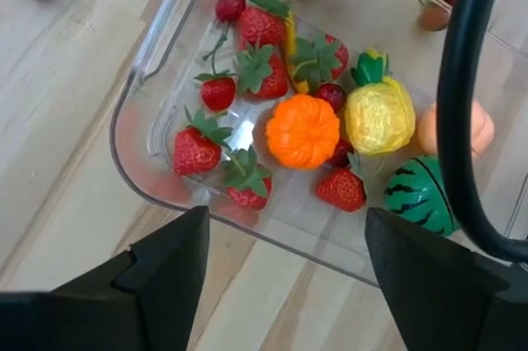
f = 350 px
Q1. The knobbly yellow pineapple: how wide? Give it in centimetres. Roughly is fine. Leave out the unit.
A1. 4

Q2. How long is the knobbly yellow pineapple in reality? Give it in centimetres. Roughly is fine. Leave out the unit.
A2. 7

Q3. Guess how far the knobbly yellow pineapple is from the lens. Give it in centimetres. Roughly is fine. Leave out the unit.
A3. 24

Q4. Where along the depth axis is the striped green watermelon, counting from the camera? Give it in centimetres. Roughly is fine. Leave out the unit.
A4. 23

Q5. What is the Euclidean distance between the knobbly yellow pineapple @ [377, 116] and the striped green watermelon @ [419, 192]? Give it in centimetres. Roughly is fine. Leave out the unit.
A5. 6

